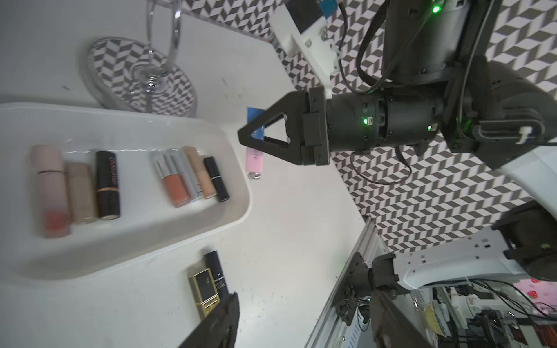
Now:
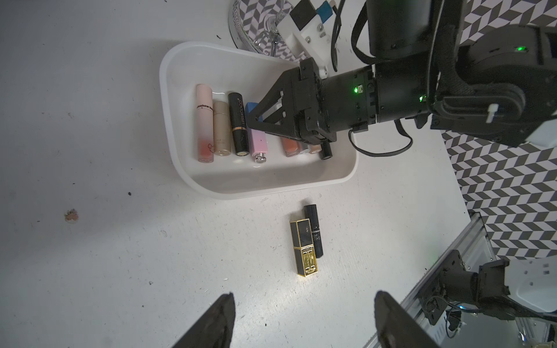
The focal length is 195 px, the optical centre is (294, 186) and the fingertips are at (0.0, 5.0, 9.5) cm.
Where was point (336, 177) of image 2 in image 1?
[234, 219]
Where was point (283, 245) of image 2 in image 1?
[182, 305]
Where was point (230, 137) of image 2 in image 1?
[94, 201]
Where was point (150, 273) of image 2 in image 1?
out of view
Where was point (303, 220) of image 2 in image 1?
[202, 271]
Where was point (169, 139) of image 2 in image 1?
out of view
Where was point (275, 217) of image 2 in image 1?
[167, 278]
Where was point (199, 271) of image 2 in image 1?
out of view
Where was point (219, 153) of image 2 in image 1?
[80, 222]
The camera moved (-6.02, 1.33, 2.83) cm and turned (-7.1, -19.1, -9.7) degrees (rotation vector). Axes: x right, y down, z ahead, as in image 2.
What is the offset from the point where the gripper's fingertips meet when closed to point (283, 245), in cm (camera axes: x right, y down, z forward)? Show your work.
Same point in image 1: (182, 305)
Lens distortion: small
Corrected for the turn = (182, 305) rotated by (7.1, 19.1, 9.7) degrees = (248, 250)
Shift in x = 248 - 283 = -35 px
Pixels from centre = 248 - 294 = -46 px
Depth = (focal length * move right - pixels from centre * move ahead) / shift = (195 * (-6.02) - (-46) * 2.83) / (-35) = (-1173.9 - (-130.18)) / (-35) = -1043.72 / (-35) = 29.8 cm
Right of the camera ≈ -1.8 cm
Down from the camera ≈ 8.4 cm
Offset = (right, down, depth) - fingertips = (-1.8, 8.4, 29.8) - (0.0, 5.0, 9.5) = (-1.8, 3.4, 20.3) cm
If I closed now, would that point be between the fingertips? no
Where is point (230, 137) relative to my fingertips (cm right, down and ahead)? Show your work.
Same point in image 1: (94, 201)
Lens distortion: small
Corrected for the turn = (94, 201) rotated by (7.1, 19.1, 9.7) degrees = (197, 154)
Shift in x = 197 - 230 = -33 px
Pixels from centre = 197 - 294 = -97 px
Depth = (focal length * move right - pixels from centre * move ahead) / shift = (195 * (-6.02) - (-97) * 2.83) / (-33) = (-1173.9 - (-274.51)) / (-33) = -899.39 / (-33) = 27.3 cm
Right of the camera ≈ -9.1 cm
Down from the camera ≈ -6.5 cm
Offset = (right, down, depth) - fingertips = (-9.1, -6.5, 27.3) - (0.0, 5.0, 9.5) = (-9.1, -11.5, 17.8) cm
If I closed now, would that point be between the fingertips? no
